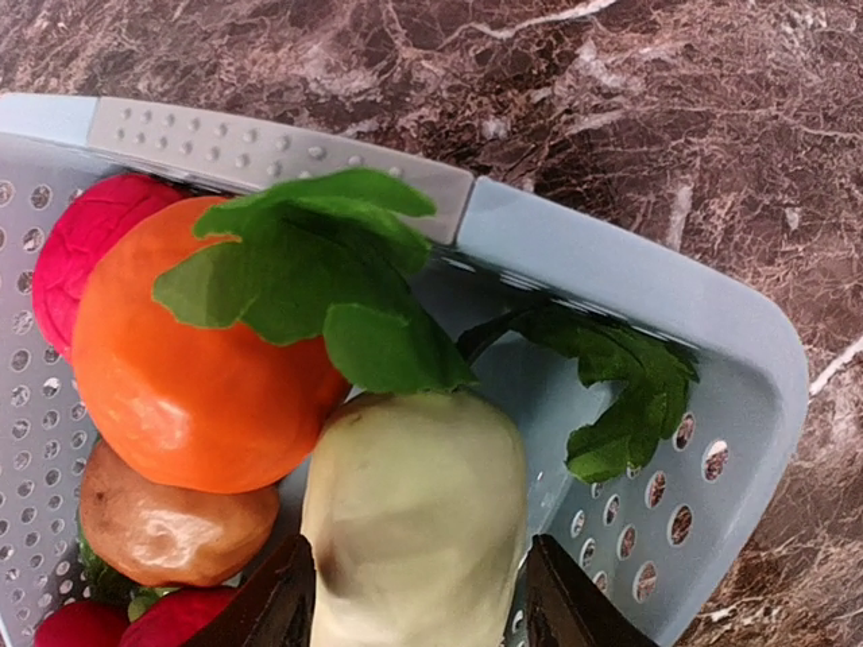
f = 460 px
Input: left or right of the gripper, the orange at <217, 411>?
Options: right | left
Output: left
Input: For alignment with the brown potato, would you move the gripper left or right?
Options: left | right
Output: left
Input: Tell me how far the end effector's fingertips are from the basket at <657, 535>.
Options: 5 centimeters | 2 centimeters
Output: 5 centimeters
